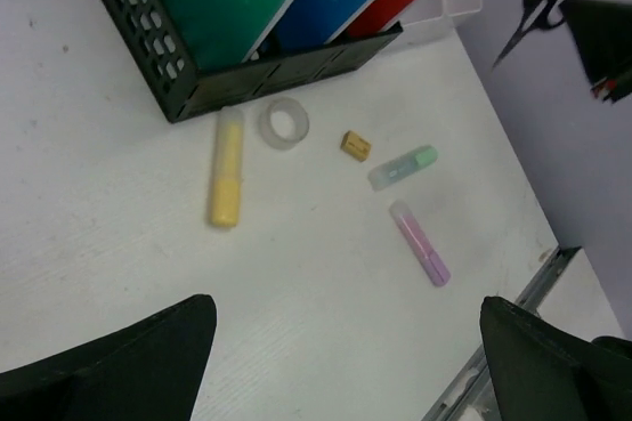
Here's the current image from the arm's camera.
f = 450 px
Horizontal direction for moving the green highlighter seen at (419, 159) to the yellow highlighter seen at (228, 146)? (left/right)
Left
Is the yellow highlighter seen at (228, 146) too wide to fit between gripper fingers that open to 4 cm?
No
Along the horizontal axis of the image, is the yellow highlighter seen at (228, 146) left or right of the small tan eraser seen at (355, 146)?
Left
